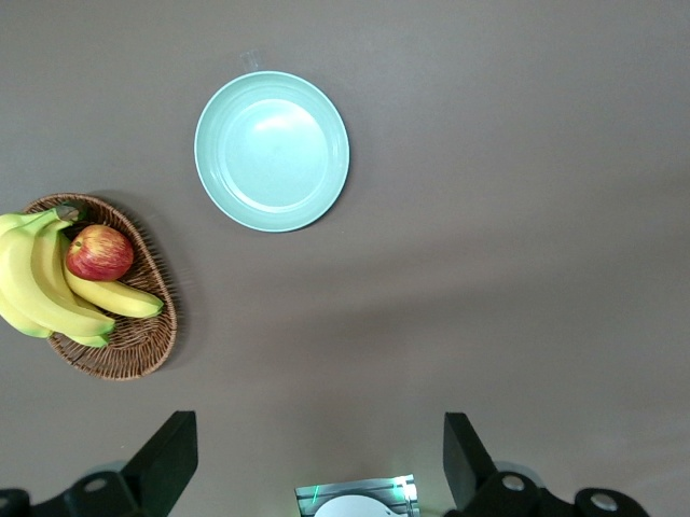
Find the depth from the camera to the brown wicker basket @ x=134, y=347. That's 62.5 cm.
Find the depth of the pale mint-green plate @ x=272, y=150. That's 54.3 cm.
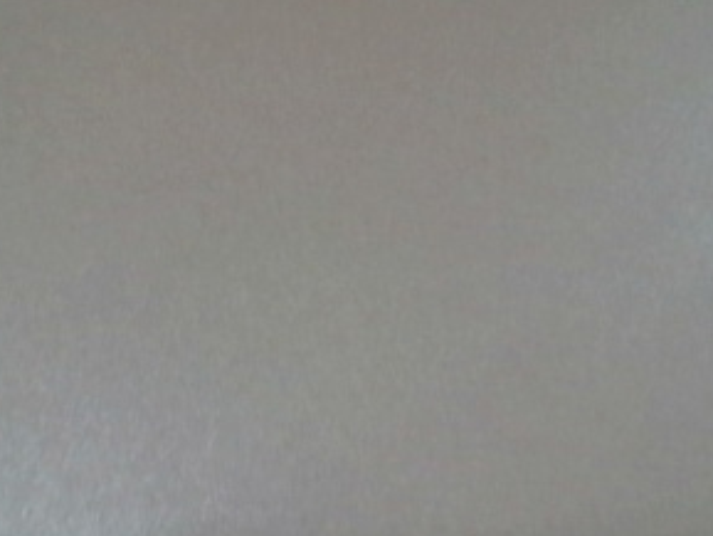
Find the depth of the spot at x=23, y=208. That's 18.0 cm.
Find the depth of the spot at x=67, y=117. That's 19.0 cm.
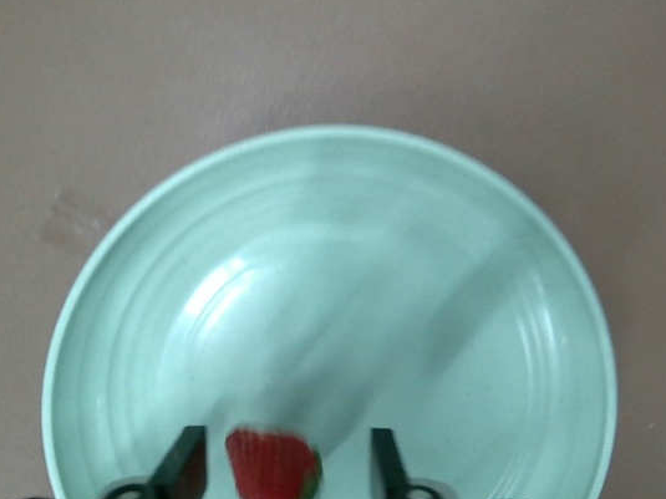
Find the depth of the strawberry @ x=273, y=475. That's 15.4 cm.
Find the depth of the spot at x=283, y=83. That's 18.2 cm.
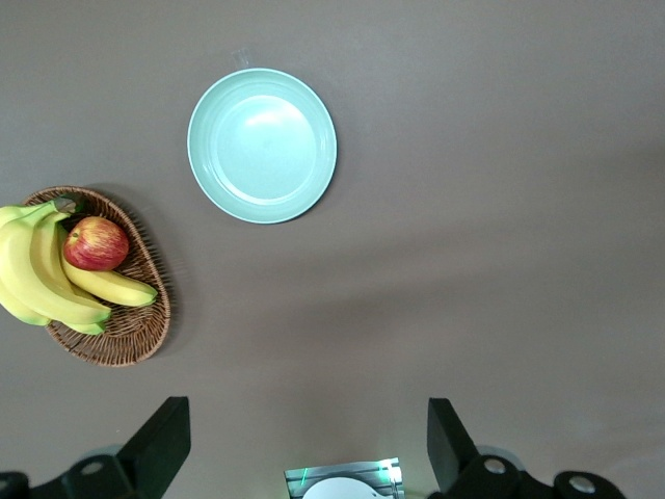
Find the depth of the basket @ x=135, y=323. That's 62.2 cm.
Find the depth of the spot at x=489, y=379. That's 61.5 cm.
